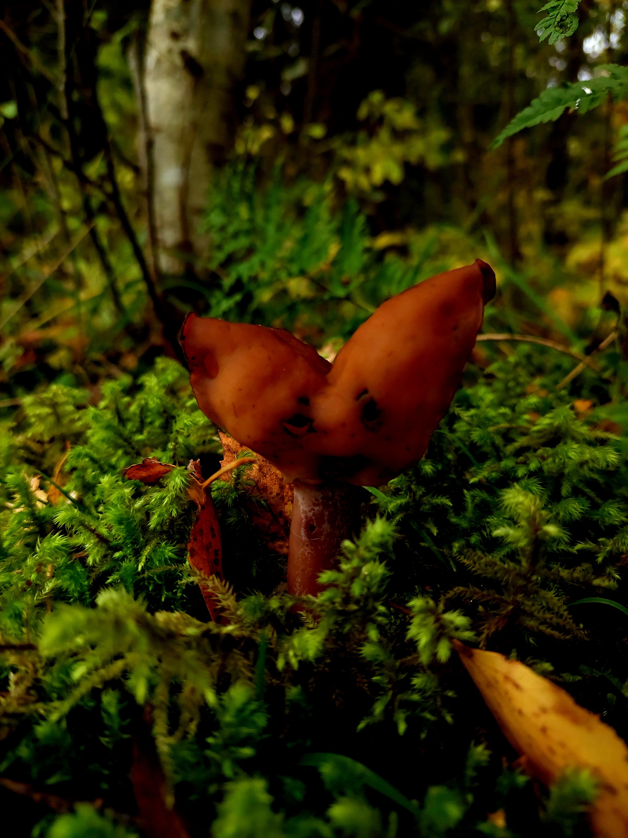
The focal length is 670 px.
How much is the width of the twig located at (538, 341)? Report lengths in cm.
approximately 0.2 cm
the mushroom stem located at (318, 533) how wide
Report lengths in cm.
approximately 1.2 cm
Could you estimate how far the blade of grass located at (361, 776) is from the camera? Report lengths in cm.
approximately 11.3 cm
